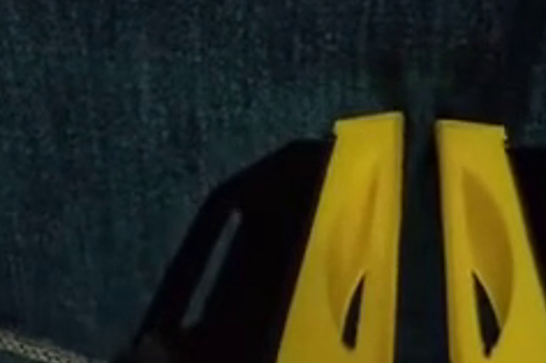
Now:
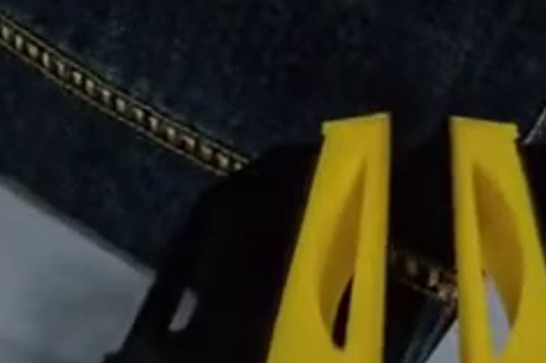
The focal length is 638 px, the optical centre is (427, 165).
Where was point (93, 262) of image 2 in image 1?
out of view
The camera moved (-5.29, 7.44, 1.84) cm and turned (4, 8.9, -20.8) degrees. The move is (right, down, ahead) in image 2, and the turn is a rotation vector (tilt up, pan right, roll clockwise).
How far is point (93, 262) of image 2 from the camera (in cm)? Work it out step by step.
Match in image 1: out of view, so can't triangulate
Depth ~ 19.0 cm
